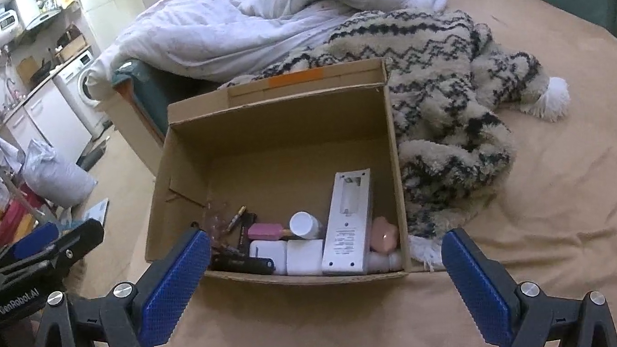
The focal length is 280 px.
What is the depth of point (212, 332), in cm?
26.1
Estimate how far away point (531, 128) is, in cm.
35.7
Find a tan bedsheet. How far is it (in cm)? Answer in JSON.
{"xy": [535, 245], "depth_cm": 23.8}
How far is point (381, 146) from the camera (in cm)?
35.8
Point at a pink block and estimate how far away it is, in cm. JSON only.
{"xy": [264, 231], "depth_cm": 32.7}
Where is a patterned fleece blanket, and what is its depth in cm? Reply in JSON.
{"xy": [443, 72], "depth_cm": 39.2}
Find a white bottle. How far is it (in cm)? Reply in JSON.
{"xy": [305, 224], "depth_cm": 29.0}
